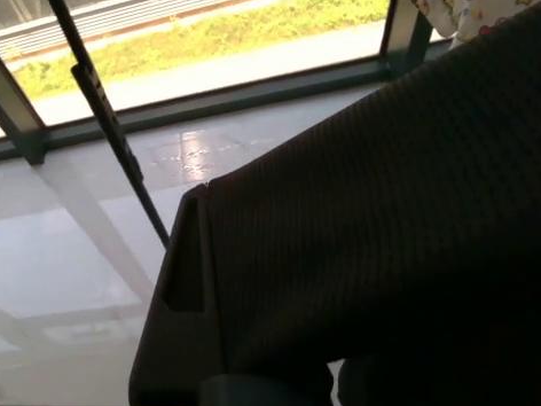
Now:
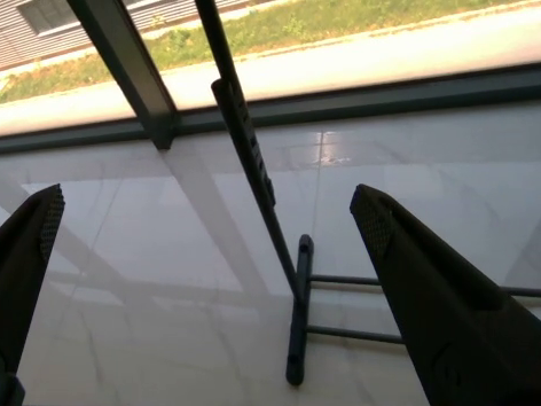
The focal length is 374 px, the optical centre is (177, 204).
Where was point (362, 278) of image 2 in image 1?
hidden
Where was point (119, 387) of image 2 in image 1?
out of view
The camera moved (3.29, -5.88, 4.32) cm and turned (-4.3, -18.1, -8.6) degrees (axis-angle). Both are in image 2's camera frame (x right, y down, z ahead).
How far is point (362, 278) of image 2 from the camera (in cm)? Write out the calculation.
In image 1: hidden, so can't triangulate
Depth by eye ≈ 88.2 cm
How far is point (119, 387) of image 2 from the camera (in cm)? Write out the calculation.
In image 1: out of view, so can't triangulate
Depth by eye ≈ 92.0 cm
